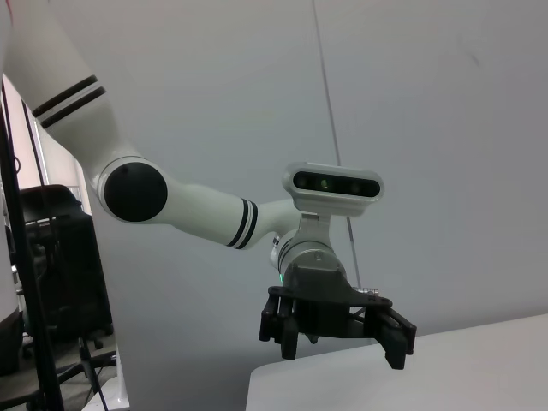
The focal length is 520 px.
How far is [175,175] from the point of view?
2.836 ft

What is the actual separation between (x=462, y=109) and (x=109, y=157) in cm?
59.8

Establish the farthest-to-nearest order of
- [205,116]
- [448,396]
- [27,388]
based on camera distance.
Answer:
[27,388]
[205,116]
[448,396]

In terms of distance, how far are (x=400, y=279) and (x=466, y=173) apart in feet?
0.689

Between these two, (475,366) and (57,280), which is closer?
(475,366)

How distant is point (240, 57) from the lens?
84.9cm

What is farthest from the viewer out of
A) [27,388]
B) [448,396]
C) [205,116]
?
[27,388]

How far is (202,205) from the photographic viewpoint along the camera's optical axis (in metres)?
0.543

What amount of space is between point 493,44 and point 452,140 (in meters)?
0.167

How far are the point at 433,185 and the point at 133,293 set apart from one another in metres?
0.538

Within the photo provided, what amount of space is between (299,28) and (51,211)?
2.512m

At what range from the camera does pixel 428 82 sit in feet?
2.822

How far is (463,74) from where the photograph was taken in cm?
86.0

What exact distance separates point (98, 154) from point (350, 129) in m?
0.465

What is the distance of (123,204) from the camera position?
1.611 feet

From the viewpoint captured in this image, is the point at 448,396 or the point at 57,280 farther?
the point at 57,280

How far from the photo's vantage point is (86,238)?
2889 mm

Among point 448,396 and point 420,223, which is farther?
point 420,223

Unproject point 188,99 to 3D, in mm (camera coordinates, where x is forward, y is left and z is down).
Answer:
(853, 149, -176)

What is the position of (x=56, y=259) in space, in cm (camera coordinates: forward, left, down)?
(285.2, 122.0, 29.0)

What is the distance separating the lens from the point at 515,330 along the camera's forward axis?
0.824m

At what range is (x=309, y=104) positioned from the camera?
85.8 centimetres

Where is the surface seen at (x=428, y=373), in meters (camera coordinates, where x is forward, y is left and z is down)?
(0.717, -0.204, 0.229)
